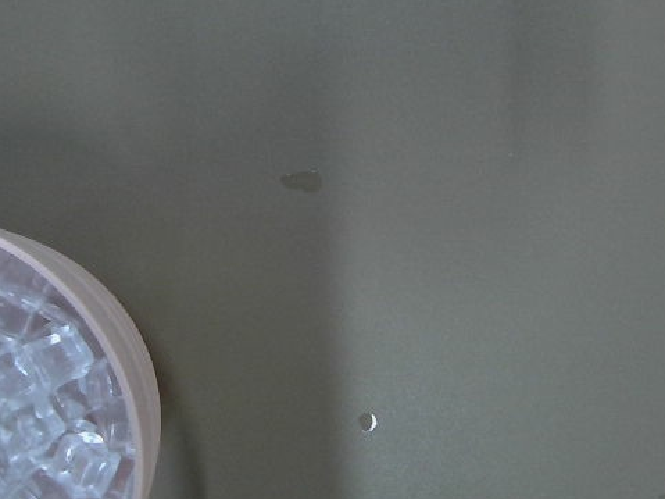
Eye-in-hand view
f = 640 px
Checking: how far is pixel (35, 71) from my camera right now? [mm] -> I'd say 356 mm.
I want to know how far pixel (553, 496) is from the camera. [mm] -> Close to 349 mm.
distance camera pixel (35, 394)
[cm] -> That's 31.2 cm.
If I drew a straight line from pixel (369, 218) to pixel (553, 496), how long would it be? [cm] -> Straight line: 18.2 cm.
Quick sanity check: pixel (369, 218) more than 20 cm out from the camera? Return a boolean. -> True
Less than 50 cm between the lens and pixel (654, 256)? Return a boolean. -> True
